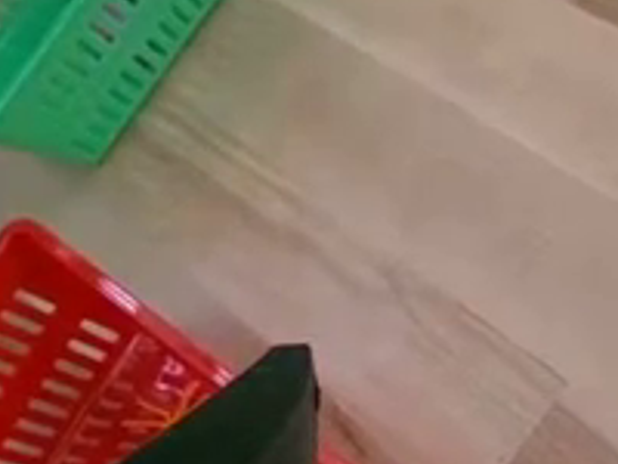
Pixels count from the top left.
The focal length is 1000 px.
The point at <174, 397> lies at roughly 30.6 cm from the camera.
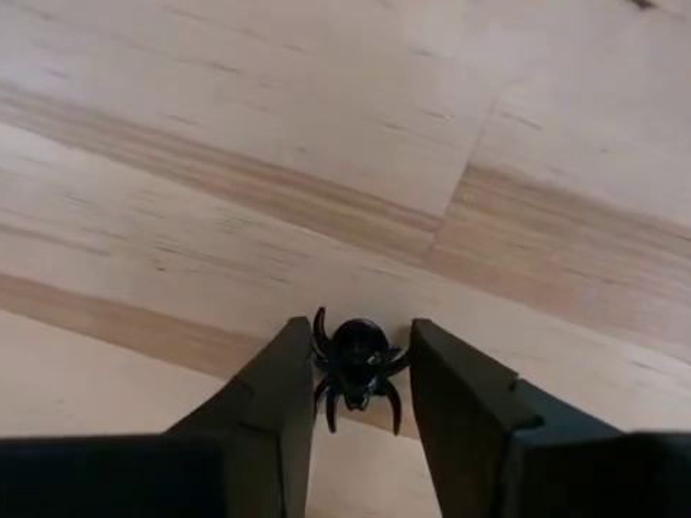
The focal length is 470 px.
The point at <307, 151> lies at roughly 9.8 cm from the camera.
